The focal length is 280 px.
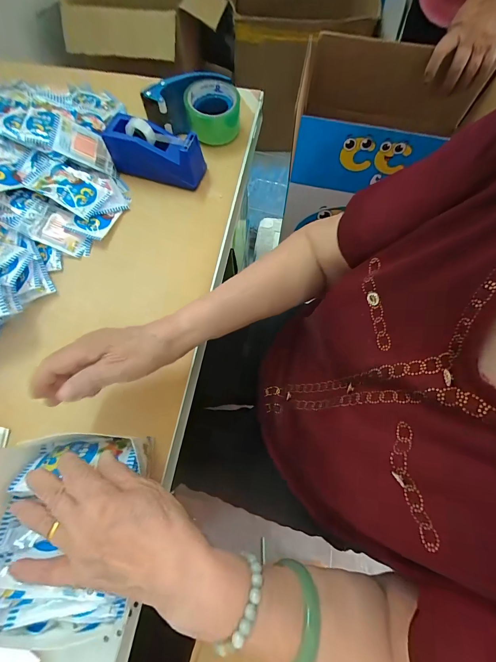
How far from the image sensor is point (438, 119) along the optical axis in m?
0.528

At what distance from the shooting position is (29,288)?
393mm

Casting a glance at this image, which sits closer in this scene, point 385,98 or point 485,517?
point 485,517

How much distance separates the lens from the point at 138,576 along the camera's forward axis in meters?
0.204

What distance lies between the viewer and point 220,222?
497 millimetres

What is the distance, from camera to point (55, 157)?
441mm

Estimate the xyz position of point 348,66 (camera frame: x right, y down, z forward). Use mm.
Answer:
(176, -465, 494)

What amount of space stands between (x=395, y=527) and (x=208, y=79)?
2.193 feet

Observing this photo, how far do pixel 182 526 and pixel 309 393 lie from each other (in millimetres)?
194

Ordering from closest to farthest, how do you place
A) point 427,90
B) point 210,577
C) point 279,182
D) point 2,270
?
point 210,577 < point 2,270 < point 427,90 < point 279,182

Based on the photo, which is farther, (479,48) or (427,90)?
(427,90)

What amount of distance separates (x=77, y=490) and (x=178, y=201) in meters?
0.431

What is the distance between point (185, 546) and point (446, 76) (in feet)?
2.377

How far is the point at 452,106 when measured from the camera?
0.503 m

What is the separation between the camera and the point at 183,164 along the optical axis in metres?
0.448

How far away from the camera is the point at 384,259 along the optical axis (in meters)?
0.256

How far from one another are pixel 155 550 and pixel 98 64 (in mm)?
1258

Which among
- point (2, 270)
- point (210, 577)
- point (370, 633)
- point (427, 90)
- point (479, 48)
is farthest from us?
point (427, 90)

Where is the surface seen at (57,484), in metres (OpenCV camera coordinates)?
(-0.164, 0.132, 0.242)

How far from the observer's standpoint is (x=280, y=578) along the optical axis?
23.9 centimetres

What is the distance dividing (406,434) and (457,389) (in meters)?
0.055

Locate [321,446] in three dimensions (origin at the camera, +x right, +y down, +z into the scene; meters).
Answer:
(0.074, 0.116, 0.285)
